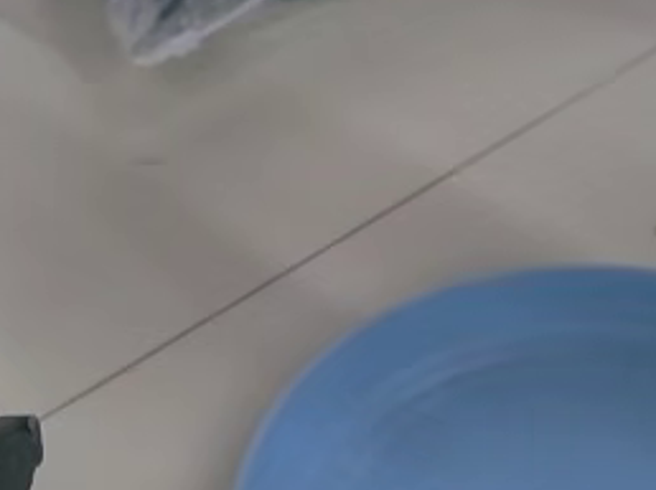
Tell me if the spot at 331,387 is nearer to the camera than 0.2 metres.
no

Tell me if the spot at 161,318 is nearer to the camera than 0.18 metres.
no

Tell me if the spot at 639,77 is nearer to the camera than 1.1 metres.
yes

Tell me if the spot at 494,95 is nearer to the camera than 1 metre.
yes

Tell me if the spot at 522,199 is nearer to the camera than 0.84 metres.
yes

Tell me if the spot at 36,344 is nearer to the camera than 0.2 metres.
no

